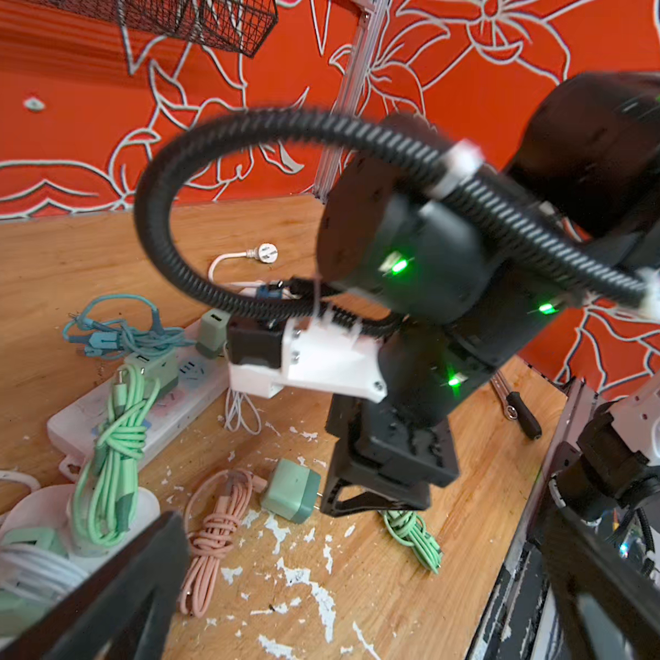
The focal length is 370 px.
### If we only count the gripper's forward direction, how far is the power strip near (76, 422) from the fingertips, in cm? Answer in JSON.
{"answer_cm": 19.1}

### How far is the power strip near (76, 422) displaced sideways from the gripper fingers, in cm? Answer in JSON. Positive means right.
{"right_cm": -24.8}

